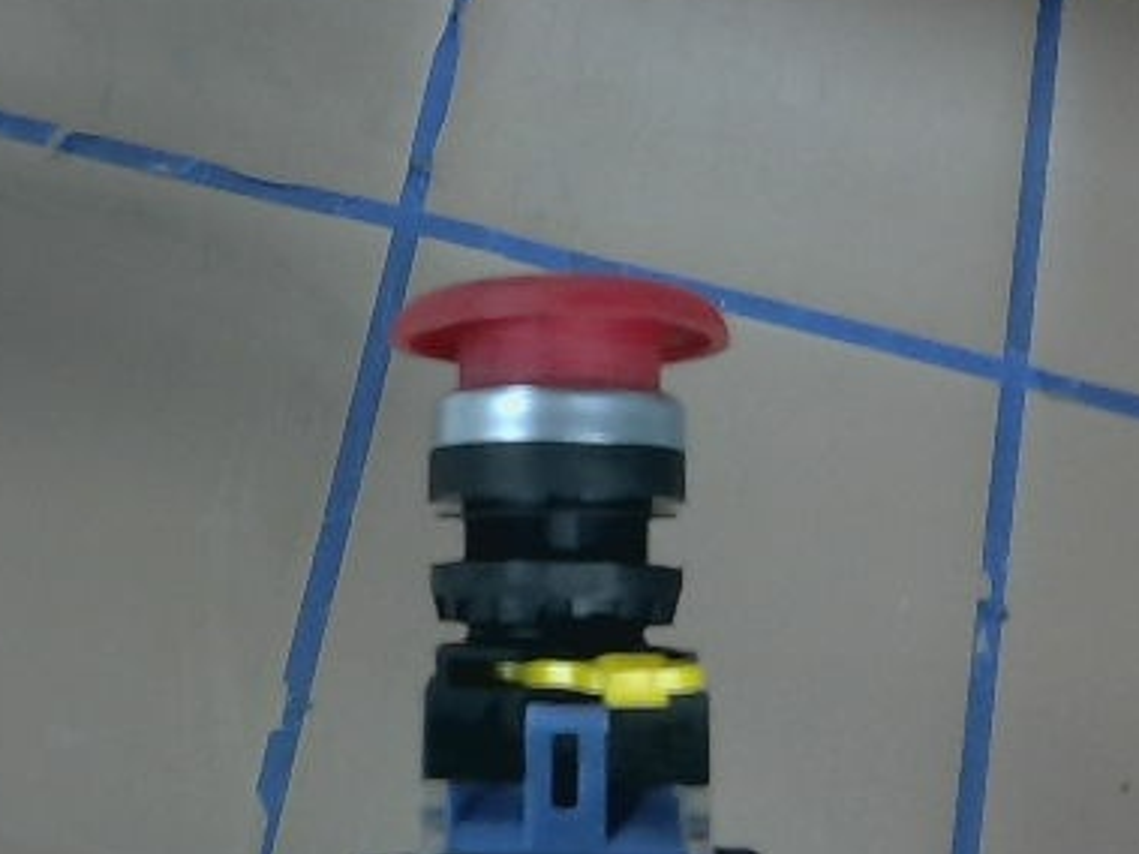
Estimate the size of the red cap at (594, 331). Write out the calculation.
Physical span ≈ 3.7 cm
Edges: (398, 328), (725, 334)
Span in the image = sqrt((725 - 398)^2 + (334 - 328)^2) = 327 px
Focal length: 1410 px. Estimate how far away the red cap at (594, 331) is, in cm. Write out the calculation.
Depth = focal length * physical span / span in the image = 1410 * 3.7 / 327 = 16.0 cm
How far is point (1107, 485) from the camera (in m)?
0.516
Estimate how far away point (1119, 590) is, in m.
0.508
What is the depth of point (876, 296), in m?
0.523
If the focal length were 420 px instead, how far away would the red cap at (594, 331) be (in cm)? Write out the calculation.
Depth = focal length * physical span / span in the image = 420 * 3.7 / 327 = 4.8 cm
